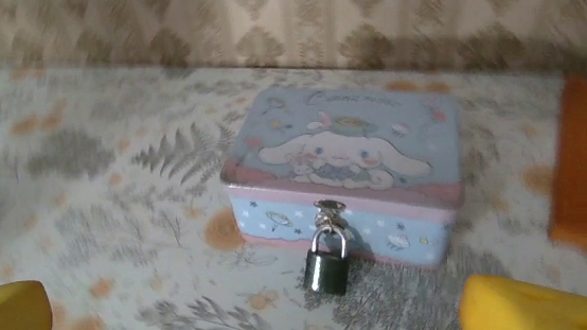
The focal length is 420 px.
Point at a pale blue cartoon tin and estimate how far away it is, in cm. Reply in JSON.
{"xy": [376, 152], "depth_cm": 31.4}
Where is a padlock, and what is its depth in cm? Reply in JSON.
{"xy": [326, 268], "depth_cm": 30.6}
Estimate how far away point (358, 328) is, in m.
0.291
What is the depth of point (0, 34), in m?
0.708
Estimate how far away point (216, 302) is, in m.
0.324
